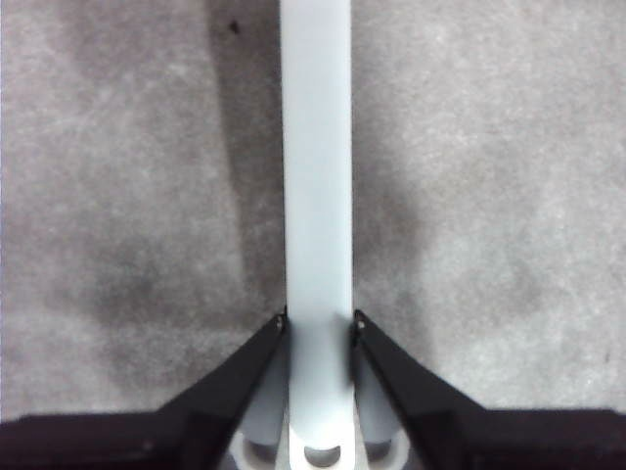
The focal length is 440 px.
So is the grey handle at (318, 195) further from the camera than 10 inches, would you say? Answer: no
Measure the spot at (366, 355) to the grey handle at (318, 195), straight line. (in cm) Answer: 4.1 centimetres
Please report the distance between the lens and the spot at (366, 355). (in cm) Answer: 10.4 centimetres
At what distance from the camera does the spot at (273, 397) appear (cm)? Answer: 10.6 centimetres
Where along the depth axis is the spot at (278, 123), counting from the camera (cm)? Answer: 13.7 centimetres
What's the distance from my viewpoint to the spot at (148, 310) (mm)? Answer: 128 millimetres
